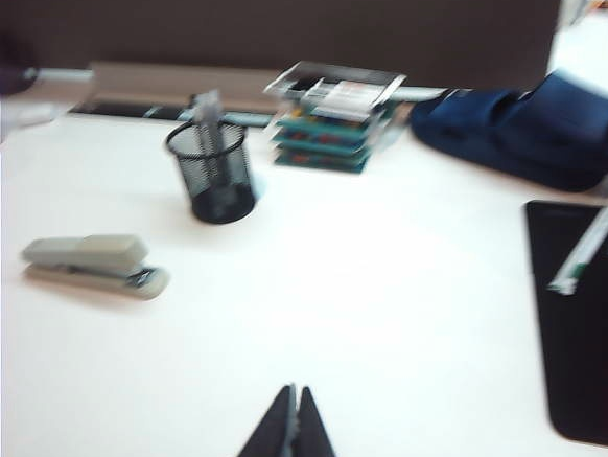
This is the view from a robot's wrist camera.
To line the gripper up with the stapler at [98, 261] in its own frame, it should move 0.235 metres to the left and 0.208 metres down.
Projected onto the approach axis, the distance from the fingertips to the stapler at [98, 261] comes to 0.306 metres.
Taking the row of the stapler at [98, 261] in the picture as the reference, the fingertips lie below it.
